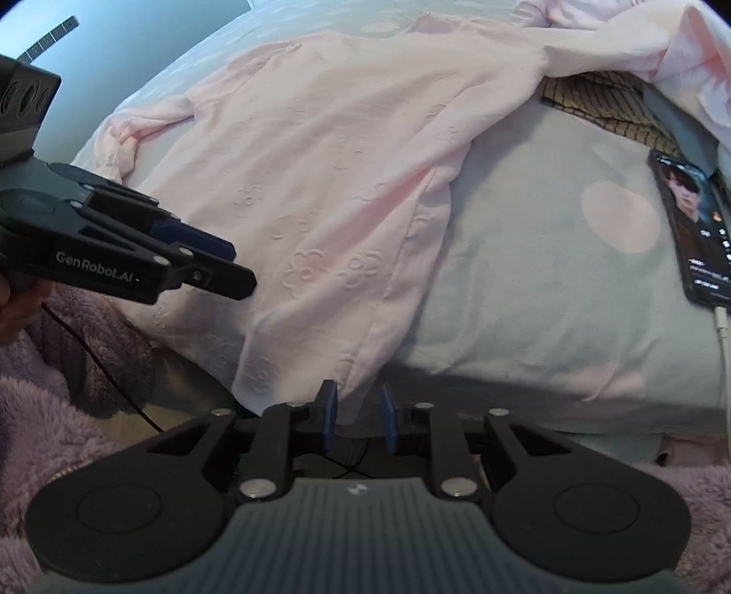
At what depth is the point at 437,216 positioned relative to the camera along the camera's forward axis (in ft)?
0.696

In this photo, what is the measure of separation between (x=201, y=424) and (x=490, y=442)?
75 millimetres

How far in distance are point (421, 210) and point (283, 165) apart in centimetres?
13.7

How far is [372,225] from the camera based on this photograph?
22.1 centimetres

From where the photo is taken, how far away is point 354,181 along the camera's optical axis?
0.244 m

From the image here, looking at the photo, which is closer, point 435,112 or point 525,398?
point 525,398

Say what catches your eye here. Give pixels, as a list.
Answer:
- purple fleece sleeve [67, 371]

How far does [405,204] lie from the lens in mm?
216

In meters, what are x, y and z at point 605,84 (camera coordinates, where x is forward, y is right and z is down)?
(0.245, 0.276, -0.257)

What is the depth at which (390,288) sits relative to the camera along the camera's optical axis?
203 mm

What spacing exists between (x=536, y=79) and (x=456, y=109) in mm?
96

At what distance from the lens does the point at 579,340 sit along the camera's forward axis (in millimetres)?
172

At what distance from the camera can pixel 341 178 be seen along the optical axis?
24.8 centimetres

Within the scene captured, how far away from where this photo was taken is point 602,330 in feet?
0.550

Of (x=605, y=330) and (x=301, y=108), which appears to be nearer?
(x=605, y=330)

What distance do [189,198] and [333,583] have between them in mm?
346

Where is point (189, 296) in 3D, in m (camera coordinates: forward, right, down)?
(0.249, -0.135, -0.014)

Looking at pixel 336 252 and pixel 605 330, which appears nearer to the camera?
pixel 605 330
